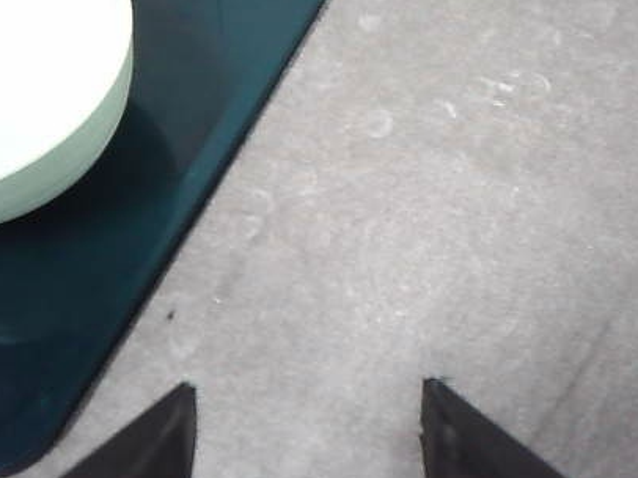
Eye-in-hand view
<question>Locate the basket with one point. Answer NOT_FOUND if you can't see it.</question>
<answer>NOT_FOUND</answer>
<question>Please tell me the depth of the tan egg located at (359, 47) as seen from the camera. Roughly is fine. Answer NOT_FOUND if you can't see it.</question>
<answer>NOT_FOUND</answer>
<question>The dark tray located at (212, 47) is how far from the camera? Roughly is fine. Answer NOT_FOUND if you can't see it.</question>
<answer>31 cm</answer>
